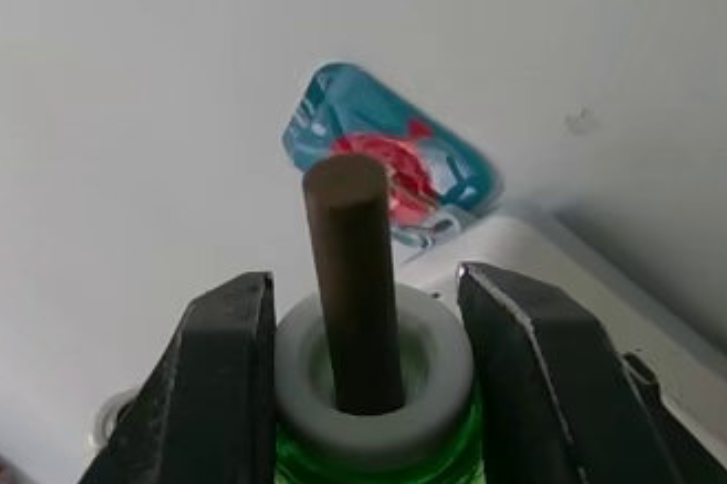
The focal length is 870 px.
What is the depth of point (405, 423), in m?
0.083
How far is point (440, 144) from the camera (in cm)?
30.7
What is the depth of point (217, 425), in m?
0.069
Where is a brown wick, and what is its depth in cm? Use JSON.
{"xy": [345, 264], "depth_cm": 8.1}
